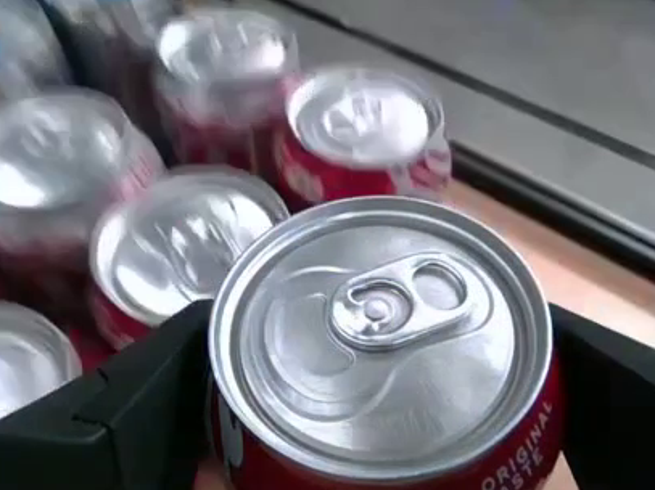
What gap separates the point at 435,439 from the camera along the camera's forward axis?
72mm

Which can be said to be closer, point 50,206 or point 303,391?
point 303,391

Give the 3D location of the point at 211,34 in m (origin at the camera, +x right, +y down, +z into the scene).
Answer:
(-0.047, -0.086, 0.211)

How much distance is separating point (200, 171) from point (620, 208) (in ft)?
5.445

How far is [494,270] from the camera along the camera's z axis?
89 millimetres

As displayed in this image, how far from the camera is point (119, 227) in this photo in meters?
0.146

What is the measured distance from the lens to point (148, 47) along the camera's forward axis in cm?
21.6

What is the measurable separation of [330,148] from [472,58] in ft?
6.770

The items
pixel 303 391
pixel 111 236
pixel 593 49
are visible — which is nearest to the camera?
pixel 303 391

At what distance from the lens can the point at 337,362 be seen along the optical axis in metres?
0.080

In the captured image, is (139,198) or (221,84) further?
(221,84)

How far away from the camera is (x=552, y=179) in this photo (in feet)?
5.271

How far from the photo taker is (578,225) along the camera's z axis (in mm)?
350

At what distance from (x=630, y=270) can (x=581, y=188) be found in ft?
4.555

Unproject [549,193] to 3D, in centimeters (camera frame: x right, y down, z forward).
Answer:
(15.8, -3.7, 36.5)

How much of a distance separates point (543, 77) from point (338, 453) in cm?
214.7

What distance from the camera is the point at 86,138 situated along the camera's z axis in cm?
16.9

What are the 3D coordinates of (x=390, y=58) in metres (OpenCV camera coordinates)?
(0.248, -0.734, 2.020)

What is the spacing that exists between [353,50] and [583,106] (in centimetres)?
89.6

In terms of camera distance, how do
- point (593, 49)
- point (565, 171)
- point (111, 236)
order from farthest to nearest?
point (593, 49) > point (565, 171) > point (111, 236)

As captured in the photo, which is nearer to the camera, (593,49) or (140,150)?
(140,150)

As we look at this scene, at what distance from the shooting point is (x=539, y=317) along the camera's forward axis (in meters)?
0.082

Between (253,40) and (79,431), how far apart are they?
0.600 ft
